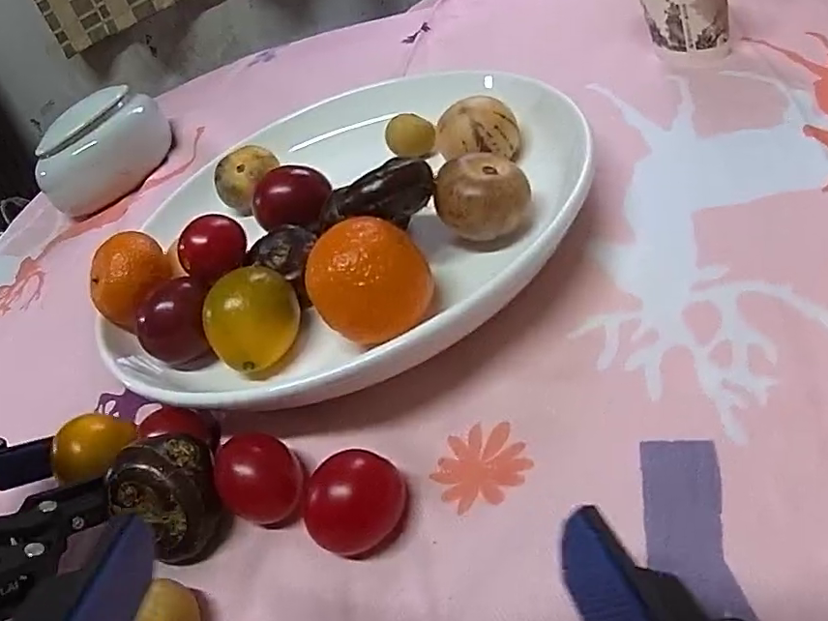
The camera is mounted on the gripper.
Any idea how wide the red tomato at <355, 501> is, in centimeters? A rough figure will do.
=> 3
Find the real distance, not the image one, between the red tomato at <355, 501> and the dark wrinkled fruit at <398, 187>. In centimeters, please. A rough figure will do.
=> 12
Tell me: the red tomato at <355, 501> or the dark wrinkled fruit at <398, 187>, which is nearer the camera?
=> red tomato
